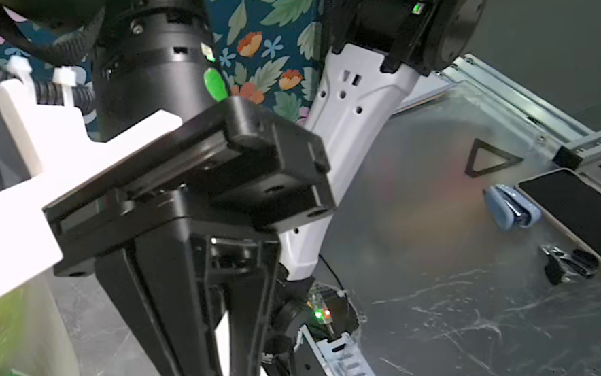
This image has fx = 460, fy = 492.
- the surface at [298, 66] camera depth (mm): 774
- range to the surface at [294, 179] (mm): 165
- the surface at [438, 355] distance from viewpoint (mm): 584
